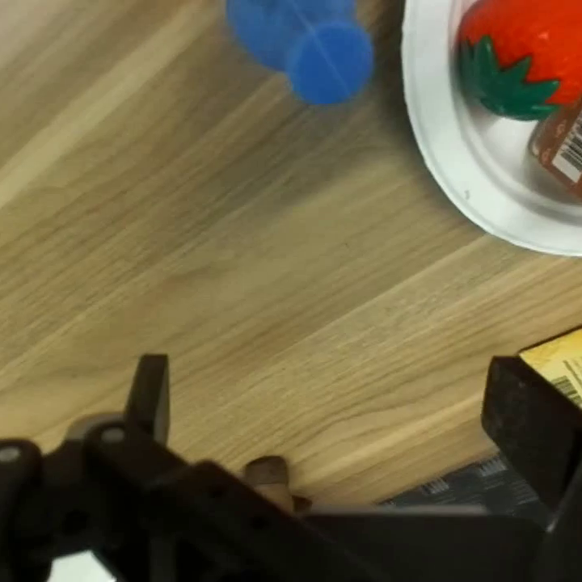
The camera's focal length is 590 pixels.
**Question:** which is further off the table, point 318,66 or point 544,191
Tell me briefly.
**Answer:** It's point 318,66.

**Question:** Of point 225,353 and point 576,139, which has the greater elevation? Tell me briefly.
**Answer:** Point 576,139 is higher.

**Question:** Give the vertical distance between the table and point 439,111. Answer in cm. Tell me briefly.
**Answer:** Its height is 2.1 centimetres.

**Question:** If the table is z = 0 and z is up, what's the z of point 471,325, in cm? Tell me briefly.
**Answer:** Its height is 0.0 centimetres.

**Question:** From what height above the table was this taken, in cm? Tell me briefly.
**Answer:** It's 22.8 centimetres up.

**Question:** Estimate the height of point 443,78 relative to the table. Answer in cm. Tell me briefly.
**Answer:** It's 2.1 centimetres up.

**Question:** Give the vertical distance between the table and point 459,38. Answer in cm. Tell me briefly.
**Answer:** Its height is 1.5 centimetres.

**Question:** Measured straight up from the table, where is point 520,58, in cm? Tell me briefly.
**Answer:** Its height is 4.3 centimetres.

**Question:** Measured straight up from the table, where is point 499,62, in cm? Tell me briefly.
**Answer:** It's 3.8 centimetres up.

